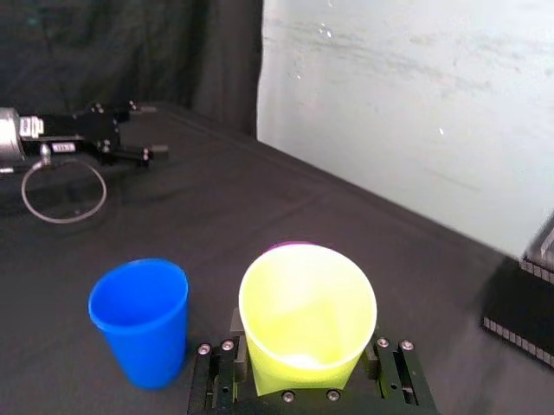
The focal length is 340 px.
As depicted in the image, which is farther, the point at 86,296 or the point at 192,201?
the point at 192,201

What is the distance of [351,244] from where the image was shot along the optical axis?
1.390 ft

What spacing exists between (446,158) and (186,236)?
0.549m

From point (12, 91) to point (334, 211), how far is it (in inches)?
27.02

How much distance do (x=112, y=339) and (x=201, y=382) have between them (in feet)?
0.332

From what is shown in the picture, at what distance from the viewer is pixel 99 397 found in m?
0.249

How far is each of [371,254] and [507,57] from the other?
0.438m

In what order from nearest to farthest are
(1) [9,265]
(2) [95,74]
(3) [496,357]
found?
(3) [496,357], (1) [9,265], (2) [95,74]

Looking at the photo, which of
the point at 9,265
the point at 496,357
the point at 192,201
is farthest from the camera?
the point at 192,201

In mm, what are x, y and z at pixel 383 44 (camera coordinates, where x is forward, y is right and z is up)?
(703, 215, 351)

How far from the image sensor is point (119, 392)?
0.252 metres

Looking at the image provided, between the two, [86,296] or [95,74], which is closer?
[86,296]

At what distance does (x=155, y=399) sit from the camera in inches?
9.82

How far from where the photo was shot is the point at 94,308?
22.1 cm

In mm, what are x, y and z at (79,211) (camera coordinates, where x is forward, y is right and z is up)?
(441, -262, 2)

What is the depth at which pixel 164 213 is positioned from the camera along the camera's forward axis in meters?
0.452

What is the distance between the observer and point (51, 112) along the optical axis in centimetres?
73.4

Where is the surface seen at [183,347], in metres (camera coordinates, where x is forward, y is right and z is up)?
(0.263, -0.075, -0.105)

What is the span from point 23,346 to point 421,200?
2.403 ft

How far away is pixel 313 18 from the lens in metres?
0.799

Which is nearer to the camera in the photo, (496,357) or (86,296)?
(496,357)

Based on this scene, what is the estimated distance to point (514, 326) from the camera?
0.979 ft

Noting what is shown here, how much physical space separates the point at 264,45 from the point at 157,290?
2.798ft
